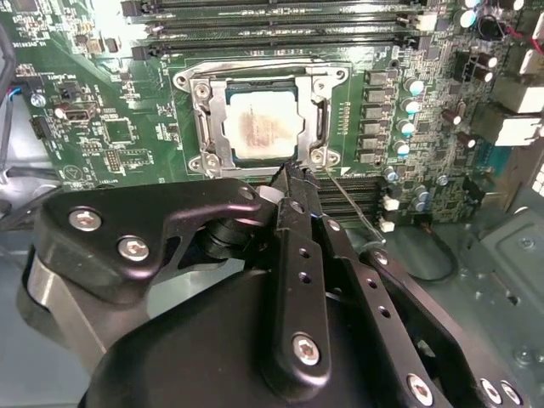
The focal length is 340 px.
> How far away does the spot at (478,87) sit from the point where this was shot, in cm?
around 20.6 centimeters
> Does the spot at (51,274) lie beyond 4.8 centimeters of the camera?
yes
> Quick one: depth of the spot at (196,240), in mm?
around 107 millimeters
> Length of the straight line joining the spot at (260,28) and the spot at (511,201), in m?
around 0.193 meters
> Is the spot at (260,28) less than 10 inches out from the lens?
yes
